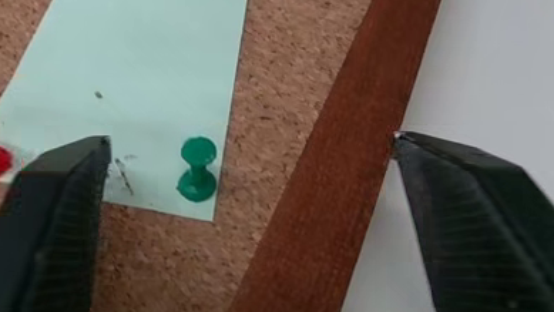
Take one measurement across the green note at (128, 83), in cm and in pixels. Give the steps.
True size: about 5.0 cm
Edges: (20, 63), (232, 103)
Size in the image = sqrt((232 - 20)^2 + (103 - 63)^2) = 216 px
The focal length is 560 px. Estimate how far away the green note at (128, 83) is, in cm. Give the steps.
Depth = focal length * true size / size in the image = 560 * 5.0 / 216 = 13.0 cm
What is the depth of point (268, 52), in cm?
14.2
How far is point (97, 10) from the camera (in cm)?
14.5
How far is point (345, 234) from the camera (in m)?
0.107
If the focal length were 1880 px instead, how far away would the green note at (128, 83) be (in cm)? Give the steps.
Depth = focal length * true size / size in the image = 1880 * 5.0 / 216 = 43.5 cm
